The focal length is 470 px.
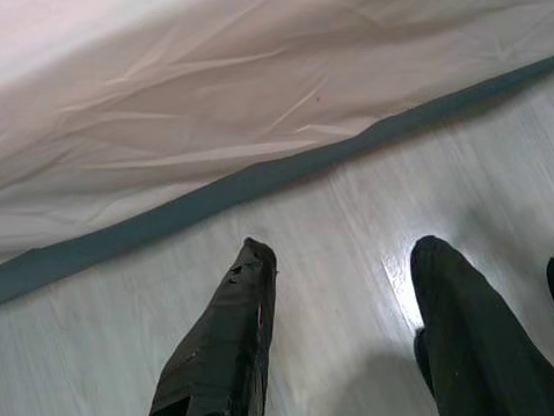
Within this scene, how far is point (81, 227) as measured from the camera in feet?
1.454

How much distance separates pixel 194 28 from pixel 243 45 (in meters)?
0.039

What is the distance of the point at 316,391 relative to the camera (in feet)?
2.114

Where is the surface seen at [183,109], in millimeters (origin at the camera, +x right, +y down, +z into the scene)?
(-71, -75, 368)

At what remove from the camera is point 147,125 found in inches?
14.68

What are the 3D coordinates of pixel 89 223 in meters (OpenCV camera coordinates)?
(-0.173, 0.014, 0.445)

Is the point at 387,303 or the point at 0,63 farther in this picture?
the point at 387,303

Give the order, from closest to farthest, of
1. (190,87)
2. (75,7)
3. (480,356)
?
(480,356)
(75,7)
(190,87)

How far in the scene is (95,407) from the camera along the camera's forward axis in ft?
2.264

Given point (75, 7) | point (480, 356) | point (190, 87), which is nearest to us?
point (480, 356)

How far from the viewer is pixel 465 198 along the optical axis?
2.150 ft

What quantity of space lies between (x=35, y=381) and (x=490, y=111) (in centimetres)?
77.0

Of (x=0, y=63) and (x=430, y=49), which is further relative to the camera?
(x=430, y=49)

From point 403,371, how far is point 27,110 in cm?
53.5

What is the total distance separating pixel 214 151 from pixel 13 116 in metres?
0.156

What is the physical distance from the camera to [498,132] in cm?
66.4

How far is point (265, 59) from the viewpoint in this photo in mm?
354

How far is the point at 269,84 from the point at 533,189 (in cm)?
45.7

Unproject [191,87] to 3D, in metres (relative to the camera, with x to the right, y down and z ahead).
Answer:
(-0.062, -0.088, 0.353)

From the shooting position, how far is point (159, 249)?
2.330 ft

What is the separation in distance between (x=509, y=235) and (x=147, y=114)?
0.510 m

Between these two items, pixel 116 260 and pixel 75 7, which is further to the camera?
pixel 116 260

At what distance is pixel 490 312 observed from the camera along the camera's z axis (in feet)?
0.250
